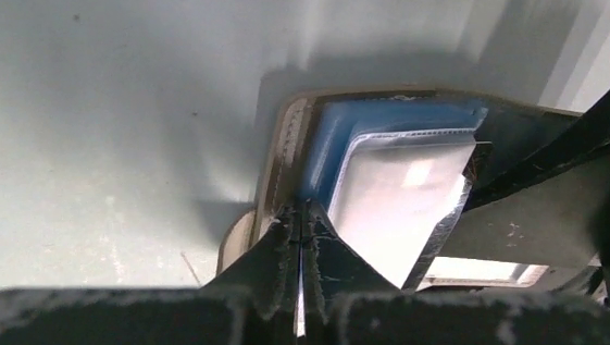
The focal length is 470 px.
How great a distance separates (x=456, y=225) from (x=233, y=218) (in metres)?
0.083

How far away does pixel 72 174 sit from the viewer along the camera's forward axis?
0.114m

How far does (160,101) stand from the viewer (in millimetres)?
113

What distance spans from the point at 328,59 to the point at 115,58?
0.185ft

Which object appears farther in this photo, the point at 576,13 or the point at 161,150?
the point at 576,13

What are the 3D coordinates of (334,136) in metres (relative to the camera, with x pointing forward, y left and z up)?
(0.132, -0.008, 0.010)

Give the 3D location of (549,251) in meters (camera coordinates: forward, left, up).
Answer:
(0.178, -0.093, -0.030)

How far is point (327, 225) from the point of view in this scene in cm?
11.9

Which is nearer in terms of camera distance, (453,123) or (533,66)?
(453,123)

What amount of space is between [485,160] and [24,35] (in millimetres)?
127

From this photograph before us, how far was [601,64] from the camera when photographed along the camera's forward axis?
20.3 cm

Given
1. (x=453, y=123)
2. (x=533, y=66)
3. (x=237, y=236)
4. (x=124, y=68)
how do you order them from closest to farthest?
1. (x=124, y=68)
2. (x=453, y=123)
3. (x=237, y=236)
4. (x=533, y=66)

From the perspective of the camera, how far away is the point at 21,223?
0.377 feet

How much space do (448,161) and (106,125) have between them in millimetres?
96

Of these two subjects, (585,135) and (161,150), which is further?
(585,135)

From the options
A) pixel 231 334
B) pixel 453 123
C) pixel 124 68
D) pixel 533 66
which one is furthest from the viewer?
pixel 533 66

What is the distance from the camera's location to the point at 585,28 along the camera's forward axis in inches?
7.14

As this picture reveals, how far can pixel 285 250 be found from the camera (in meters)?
0.101

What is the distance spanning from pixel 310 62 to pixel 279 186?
39mm

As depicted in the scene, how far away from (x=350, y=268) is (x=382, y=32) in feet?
0.244

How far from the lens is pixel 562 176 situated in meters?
0.147

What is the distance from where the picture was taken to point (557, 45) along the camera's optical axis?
17.9 centimetres

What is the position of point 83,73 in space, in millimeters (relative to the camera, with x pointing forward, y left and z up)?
(101, 48, 22)
